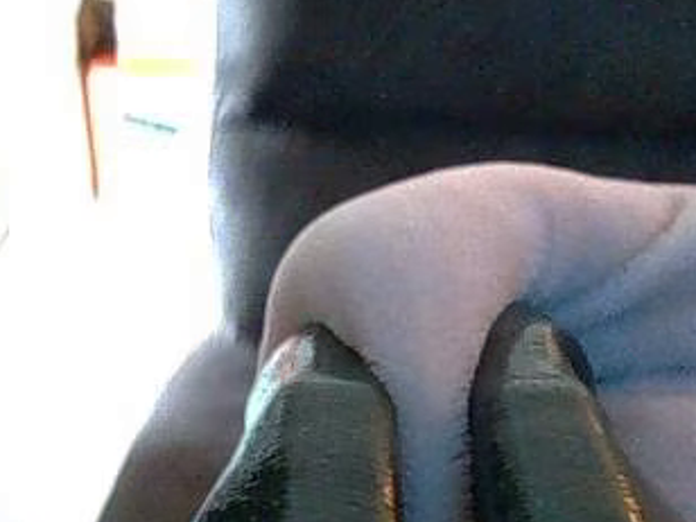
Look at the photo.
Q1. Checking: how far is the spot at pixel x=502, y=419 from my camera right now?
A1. 7.1 cm

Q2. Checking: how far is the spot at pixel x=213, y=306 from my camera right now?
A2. 75.0 cm

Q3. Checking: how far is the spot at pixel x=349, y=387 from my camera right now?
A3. 7.6 cm

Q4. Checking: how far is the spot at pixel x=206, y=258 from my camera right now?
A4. 78.6 cm

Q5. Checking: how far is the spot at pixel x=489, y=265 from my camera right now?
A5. 9.5 cm

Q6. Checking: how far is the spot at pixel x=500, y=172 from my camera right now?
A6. 10.8 cm

